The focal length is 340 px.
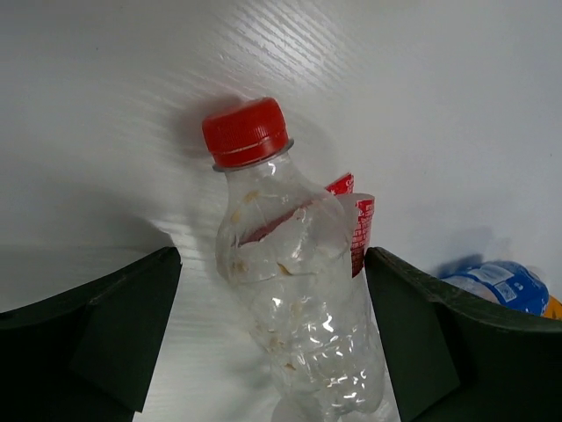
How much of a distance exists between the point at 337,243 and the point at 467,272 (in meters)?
0.190

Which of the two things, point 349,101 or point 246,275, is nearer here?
point 246,275

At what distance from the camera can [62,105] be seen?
112 mm

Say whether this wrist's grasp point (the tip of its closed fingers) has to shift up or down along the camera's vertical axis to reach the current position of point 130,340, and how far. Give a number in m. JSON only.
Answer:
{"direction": "down", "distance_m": 0.022}

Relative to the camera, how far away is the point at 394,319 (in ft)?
0.366

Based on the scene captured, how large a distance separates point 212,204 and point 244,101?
0.046 m

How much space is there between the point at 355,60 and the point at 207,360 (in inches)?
6.86

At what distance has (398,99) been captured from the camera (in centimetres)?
18.5

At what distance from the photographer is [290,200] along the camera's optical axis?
0.135 meters

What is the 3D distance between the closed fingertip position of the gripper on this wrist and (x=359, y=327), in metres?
0.053

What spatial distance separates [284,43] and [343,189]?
8.0 cm

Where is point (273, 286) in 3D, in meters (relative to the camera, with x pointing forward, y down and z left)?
(0.131, 0.027, 0.004)

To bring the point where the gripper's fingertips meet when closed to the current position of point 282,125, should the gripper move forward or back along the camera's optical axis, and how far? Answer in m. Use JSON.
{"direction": "back", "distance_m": 0.026}

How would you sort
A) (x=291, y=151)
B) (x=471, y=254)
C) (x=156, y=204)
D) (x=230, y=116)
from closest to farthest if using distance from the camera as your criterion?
(x=230, y=116) < (x=156, y=204) < (x=291, y=151) < (x=471, y=254)

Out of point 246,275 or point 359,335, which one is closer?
point 246,275

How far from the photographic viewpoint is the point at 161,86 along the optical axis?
0.124 meters

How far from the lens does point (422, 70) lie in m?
0.186

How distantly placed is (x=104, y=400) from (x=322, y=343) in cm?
8.6

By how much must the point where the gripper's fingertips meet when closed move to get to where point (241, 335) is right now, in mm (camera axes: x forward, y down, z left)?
(46, 52, 18)

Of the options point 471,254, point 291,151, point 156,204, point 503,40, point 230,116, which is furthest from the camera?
point 471,254

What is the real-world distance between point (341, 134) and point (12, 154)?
0.135 meters

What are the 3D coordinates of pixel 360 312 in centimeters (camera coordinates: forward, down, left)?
(15.3, 4.3, -3.4)

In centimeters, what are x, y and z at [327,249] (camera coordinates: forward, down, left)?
(12.8, 1.2, -1.6)

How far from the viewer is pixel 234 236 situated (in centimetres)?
13.6

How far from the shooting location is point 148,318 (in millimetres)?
119

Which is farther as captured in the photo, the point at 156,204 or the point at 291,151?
the point at 291,151

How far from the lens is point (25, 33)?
0.100 m
